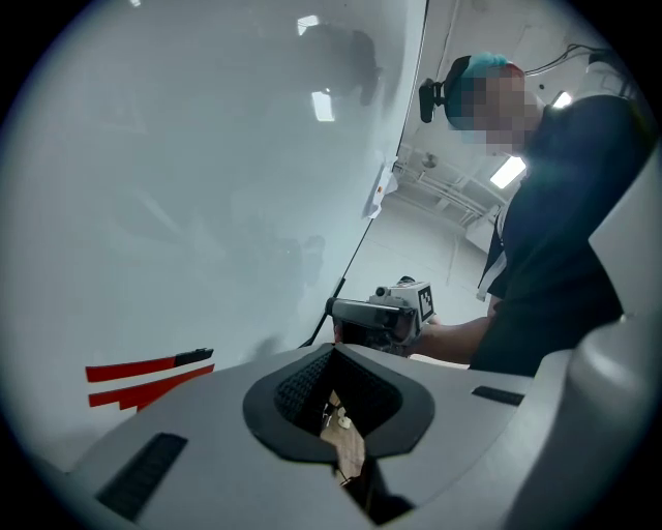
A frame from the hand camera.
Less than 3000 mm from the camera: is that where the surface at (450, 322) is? Yes
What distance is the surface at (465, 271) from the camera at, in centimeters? Approx. 211 cm
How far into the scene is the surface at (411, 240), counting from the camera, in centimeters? Approx. 235 cm
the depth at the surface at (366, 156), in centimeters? Approx. 27 cm
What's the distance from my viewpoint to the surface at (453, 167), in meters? Approx. 1.53 m
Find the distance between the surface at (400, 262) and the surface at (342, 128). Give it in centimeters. Approx. 237 cm
